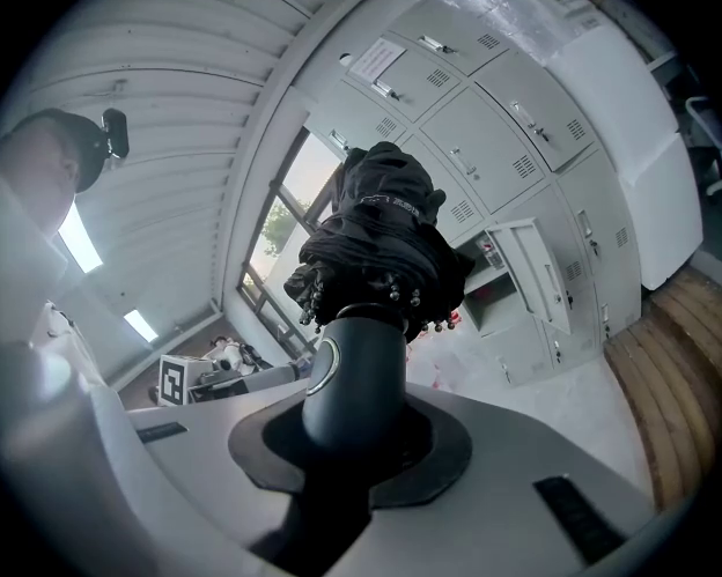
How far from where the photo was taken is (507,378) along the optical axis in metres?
0.75

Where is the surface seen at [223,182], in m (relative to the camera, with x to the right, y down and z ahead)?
(-1.581, -1.231, 1.522)

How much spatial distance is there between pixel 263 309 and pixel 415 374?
3.14 m

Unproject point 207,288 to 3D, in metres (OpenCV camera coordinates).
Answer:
(-3.087, 0.001, 2.859)

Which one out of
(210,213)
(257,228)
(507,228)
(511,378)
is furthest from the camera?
(257,228)

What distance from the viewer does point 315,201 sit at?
1645 millimetres

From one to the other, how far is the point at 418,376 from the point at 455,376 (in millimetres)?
303

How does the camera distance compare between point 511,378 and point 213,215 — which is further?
point 213,215

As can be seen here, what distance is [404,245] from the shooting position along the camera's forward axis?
0.313 feet

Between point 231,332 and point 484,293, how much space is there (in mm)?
4720

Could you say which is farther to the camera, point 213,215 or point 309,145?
point 213,215

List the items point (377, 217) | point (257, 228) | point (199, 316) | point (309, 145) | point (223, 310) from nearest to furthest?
point (377, 217) < point (309, 145) < point (257, 228) < point (199, 316) < point (223, 310)

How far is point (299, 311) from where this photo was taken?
2672mm

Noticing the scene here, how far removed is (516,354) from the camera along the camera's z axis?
68.0cm

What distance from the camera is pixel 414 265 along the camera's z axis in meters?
0.09

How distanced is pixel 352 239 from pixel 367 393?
0.252ft

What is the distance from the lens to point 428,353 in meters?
1.17

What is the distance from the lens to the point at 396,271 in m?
0.09

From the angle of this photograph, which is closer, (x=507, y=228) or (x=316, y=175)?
(x=507, y=228)

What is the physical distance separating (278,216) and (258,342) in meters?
2.83

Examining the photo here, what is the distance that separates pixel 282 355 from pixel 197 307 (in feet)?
7.28

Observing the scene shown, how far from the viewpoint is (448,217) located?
621 millimetres

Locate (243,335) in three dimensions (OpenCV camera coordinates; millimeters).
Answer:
(-2775, 1125, 3611)
